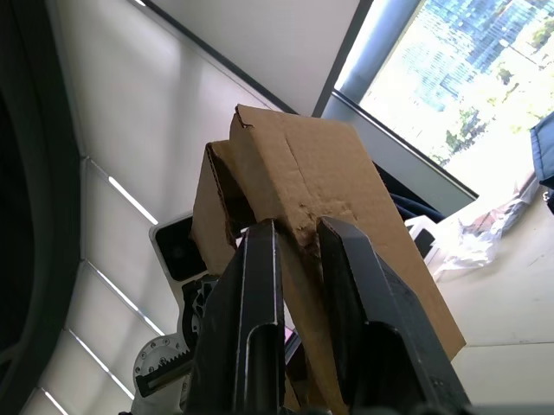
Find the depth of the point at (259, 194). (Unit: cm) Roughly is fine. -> 11 cm
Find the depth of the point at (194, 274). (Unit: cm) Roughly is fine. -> 24 cm
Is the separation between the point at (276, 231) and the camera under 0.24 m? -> yes
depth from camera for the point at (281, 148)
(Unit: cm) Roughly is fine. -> 12 cm
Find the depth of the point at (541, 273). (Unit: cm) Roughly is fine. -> 37 cm
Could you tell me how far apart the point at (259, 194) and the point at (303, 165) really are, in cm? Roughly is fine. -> 2 cm
